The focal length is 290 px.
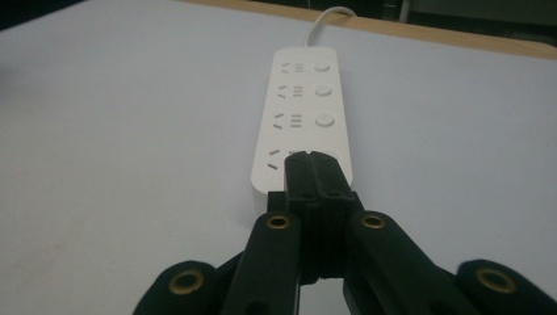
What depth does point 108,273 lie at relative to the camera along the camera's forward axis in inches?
7.03

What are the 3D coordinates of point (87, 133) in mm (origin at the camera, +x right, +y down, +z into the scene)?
(-190, -24, 283)

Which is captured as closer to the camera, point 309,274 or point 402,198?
point 309,274

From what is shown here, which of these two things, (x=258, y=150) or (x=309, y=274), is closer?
(x=309, y=274)

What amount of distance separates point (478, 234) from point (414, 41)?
290 millimetres

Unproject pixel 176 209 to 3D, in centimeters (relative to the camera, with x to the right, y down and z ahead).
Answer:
(-7.5, 3.9, 21.1)

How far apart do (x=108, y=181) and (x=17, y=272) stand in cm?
8.0

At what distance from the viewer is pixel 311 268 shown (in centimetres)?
7.7

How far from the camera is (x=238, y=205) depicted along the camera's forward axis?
21.1 centimetres

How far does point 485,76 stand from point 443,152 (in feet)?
0.472

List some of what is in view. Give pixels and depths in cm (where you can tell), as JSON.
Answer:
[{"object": "white cable", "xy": [325, 15]}, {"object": "power strip", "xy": [304, 118], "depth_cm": 22.9}]

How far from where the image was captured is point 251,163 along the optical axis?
24.0 cm

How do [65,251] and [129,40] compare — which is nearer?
[65,251]

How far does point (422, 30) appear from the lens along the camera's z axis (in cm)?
44.6

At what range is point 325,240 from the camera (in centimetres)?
7.6

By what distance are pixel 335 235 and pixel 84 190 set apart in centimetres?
22.9

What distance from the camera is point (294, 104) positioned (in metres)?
0.243

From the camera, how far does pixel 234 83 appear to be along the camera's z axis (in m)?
0.332
